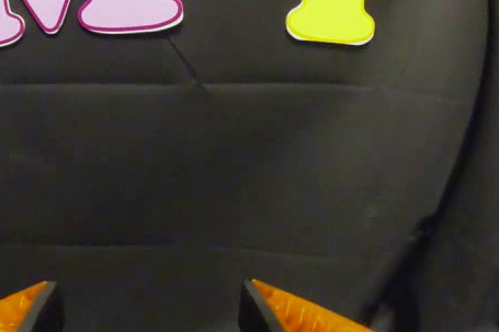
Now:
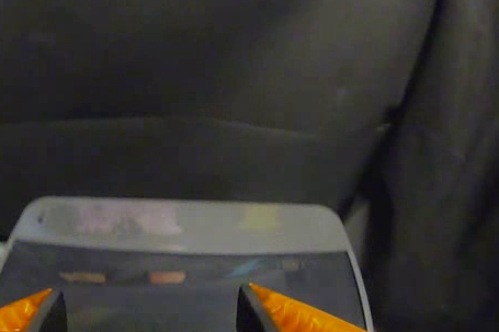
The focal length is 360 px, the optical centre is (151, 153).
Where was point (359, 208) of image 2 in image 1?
[383, 315]
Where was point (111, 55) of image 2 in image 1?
[101, 180]
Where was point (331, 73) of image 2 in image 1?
[360, 189]
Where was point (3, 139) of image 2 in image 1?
out of view
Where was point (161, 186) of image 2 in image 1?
[165, 313]
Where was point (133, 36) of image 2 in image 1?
[125, 160]
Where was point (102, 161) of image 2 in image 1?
[98, 288]
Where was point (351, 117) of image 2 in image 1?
[381, 232]
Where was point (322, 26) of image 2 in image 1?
[351, 136]
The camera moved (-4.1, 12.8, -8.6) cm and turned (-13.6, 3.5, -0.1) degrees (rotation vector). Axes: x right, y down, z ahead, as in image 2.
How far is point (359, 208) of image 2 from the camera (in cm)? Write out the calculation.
Match in image 1: (383, 315)
Lens distortion: too large to triangulate
Estimated depth ≈ 86.1 cm
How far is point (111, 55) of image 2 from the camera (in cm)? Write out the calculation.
Match in image 1: (101, 180)
Lens distortion: too large to triangulate
Estimated depth ≈ 66.0 cm
